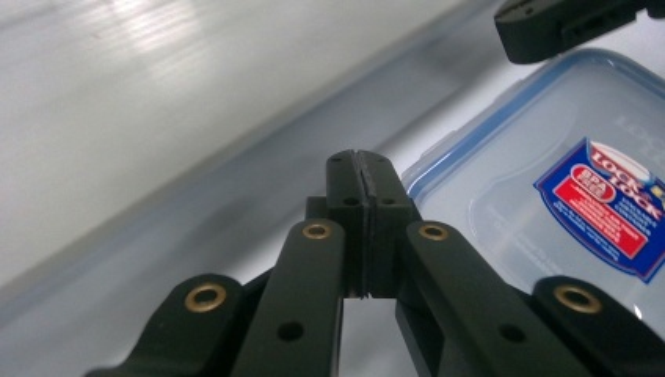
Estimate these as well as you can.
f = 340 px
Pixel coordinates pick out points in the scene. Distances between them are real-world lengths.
- pixel (480, 110) to pixel (289, 201) straight line: 11.1 cm
- measured depth of pixel (516, 267): 12.7 cm
- pixel (634, 267) depth estimate: 12.8 cm
- depth margin pixel (480, 110) over pixel (240, 178): 2.5 cm
- distance from camera to pixel (425, 352): 7.1 cm
